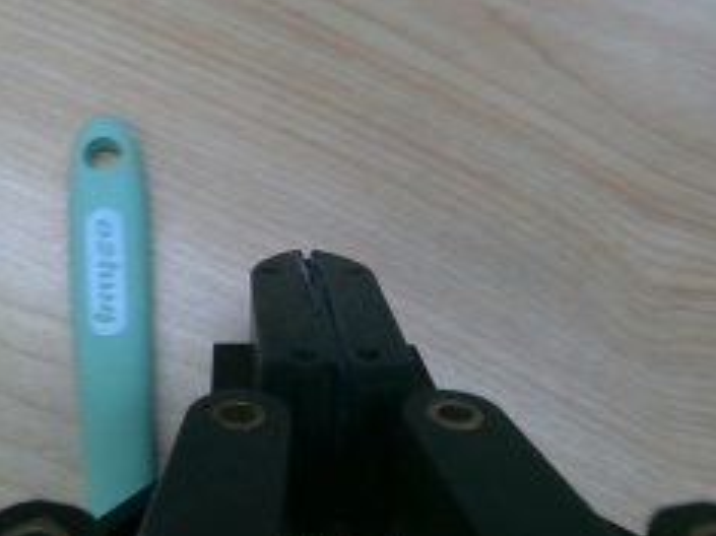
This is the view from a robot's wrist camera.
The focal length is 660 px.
In this image, the depth of the green handle at (111, 312) is roughly 11.6 cm.
Measured from the camera, the point at (616, 363) is 14.2 cm away.
Taking the point at (95, 333) as the reference, the point at (571, 77) is farther away by 4.2 cm.
The photo places the point at (205, 217) at a depth of 13.2 cm.
The Euclidean distance from the green handle at (111, 312) to the point at (358, 488) measures 6.0 cm.
Looking through the camera, the point at (178, 22) is about 14.2 cm away.
In this image, the depth of the point at (354, 38) is roughly 14.9 cm.
